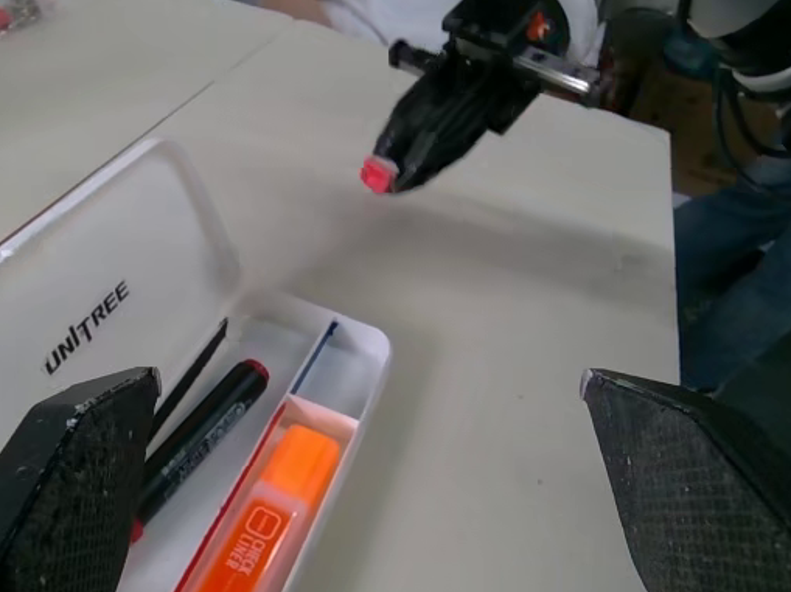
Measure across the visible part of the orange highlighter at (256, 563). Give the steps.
True size ~ 2.9 cm
Edges: (219, 543), (285, 578)
Apparent size = sqrt((285 - 219)**2 + (578 - 543)**2) = 75 px
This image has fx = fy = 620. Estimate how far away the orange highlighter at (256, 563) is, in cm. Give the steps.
Distance from the camera = focal length * true size / apparent size = 620 * 2.9 / 75 = 24.0 cm
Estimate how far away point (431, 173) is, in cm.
31.5
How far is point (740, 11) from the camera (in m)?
0.304
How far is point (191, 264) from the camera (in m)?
0.301
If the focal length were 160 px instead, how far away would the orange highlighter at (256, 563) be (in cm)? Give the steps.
Distance from the camera = focal length * true size / apparent size = 160 * 2.9 / 75 = 6.2 cm
